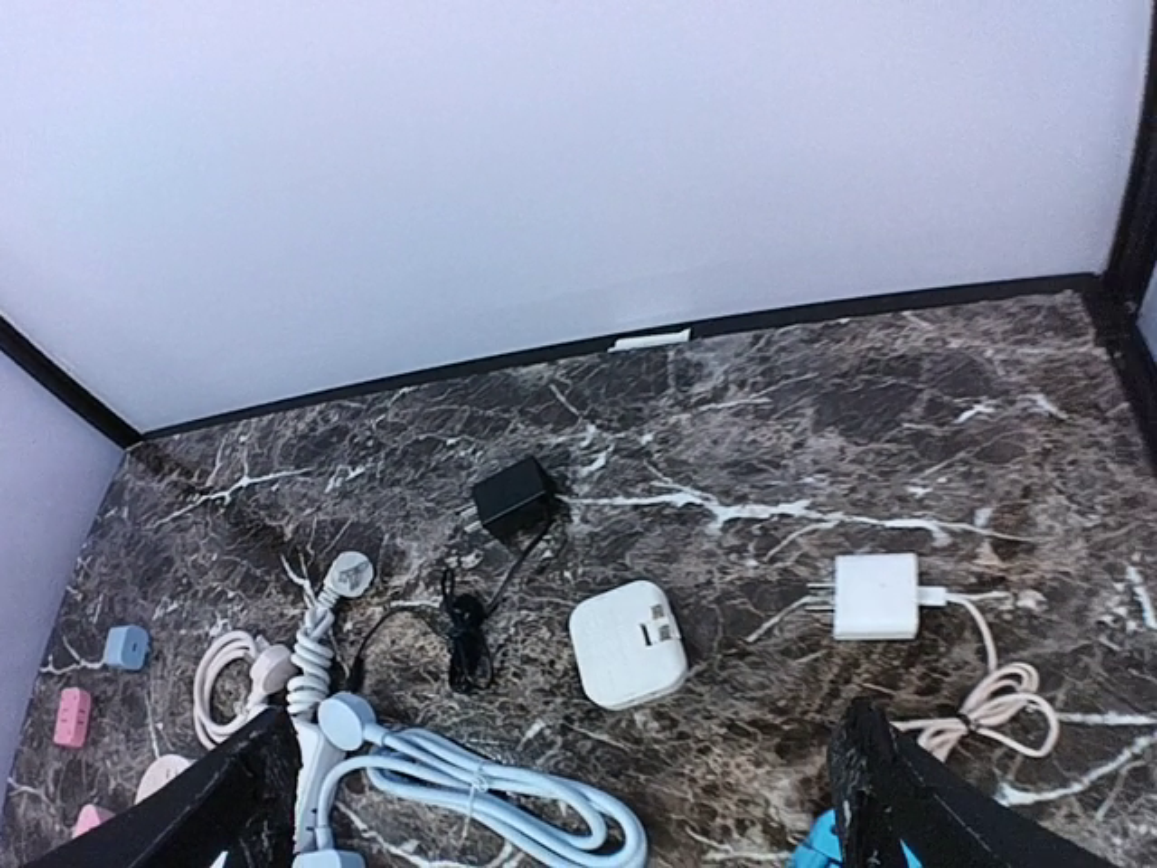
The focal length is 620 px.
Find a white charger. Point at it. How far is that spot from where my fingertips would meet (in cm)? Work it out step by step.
Where the fingertips would meet: at (564, 749), depth ≈ 9.4 cm
White charger: at (630, 648), depth ≈ 31.9 cm
Ahead = object depth - fingertip depth = 31.9 - 9.4 = 22.5 cm
Right of the fingertips ≈ 3.6 cm
Down from the fingertips ≈ 6.3 cm
Total distance = sqrt(ahead^2 + right^2 + down^2) = sqrt(22.5^2 + 3.6^2 + 6.3^2) = 23.6 cm
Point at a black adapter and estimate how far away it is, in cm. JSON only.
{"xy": [514, 494], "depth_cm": 39.9}
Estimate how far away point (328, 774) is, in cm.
32.8
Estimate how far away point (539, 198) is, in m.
0.40
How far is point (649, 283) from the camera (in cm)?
45.3
